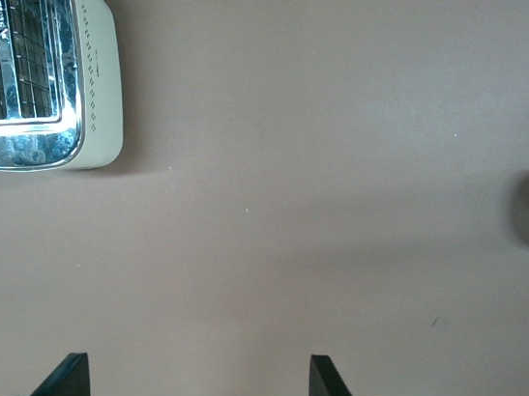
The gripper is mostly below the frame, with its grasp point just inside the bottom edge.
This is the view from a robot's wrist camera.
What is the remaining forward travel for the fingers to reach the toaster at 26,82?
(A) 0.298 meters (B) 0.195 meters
(A) 0.298 meters
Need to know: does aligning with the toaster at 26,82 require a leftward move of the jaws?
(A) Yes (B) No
(A) Yes
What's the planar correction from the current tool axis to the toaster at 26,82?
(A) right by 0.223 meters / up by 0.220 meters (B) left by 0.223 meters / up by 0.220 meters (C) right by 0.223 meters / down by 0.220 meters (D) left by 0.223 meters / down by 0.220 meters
(B) left by 0.223 meters / up by 0.220 meters
